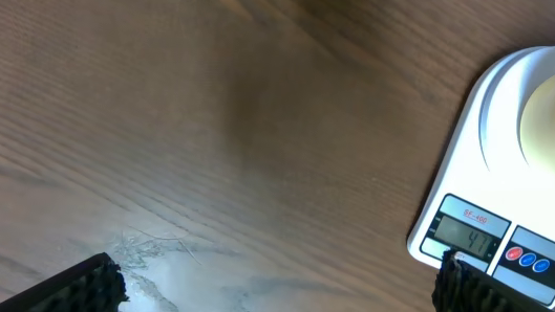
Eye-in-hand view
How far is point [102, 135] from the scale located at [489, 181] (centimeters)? 31.5
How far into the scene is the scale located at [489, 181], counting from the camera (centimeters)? 28.1
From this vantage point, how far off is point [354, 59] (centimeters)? 29.2
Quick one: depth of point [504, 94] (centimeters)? 27.0
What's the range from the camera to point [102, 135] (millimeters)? 263
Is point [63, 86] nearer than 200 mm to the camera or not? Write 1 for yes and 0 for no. 0
